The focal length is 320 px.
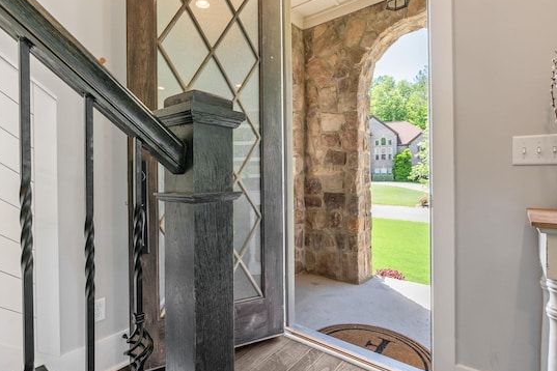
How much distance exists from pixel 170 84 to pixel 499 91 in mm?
1637

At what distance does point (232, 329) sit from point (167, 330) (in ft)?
0.51

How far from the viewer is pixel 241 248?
2.06m

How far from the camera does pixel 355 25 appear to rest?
10.5 ft

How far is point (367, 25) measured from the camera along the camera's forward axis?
3.13 metres

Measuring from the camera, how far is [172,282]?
74cm

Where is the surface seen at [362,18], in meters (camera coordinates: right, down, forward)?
(0.83, -1.67, 3.15)

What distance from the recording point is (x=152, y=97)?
1718mm

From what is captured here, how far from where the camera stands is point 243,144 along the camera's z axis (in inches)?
80.9

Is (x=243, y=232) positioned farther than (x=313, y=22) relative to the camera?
No

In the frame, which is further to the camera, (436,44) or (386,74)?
(386,74)

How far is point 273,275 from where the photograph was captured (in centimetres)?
213

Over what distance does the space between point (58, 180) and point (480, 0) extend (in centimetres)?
214

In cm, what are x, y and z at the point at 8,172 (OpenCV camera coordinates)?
(-118, -6, 139)

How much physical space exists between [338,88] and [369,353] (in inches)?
98.9

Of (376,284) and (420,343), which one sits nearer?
(420,343)

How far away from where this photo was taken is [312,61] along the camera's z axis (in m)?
3.54

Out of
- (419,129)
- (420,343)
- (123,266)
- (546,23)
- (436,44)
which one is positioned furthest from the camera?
(419,129)

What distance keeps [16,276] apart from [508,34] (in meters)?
2.38

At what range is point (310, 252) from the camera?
3.69m

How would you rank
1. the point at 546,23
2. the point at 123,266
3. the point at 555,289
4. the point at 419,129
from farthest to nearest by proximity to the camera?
the point at 419,129 → the point at 123,266 → the point at 546,23 → the point at 555,289

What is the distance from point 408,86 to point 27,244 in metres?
3.47

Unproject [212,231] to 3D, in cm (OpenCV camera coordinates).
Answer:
(-15, 10, 74)
